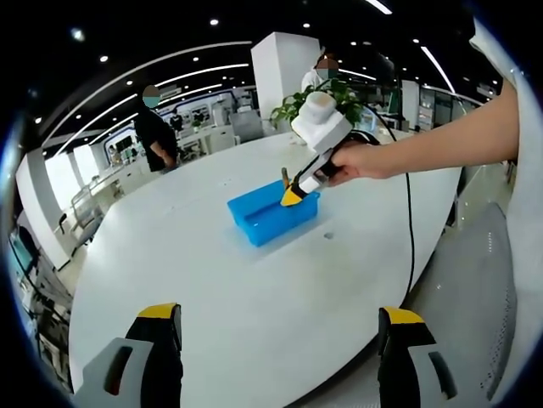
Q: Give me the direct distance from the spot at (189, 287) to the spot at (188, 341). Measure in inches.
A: Best guess: 4.0 in.
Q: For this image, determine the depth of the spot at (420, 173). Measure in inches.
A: Roughly 20.1 in.
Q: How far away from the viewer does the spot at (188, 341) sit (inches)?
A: 7.7 in, roughly.
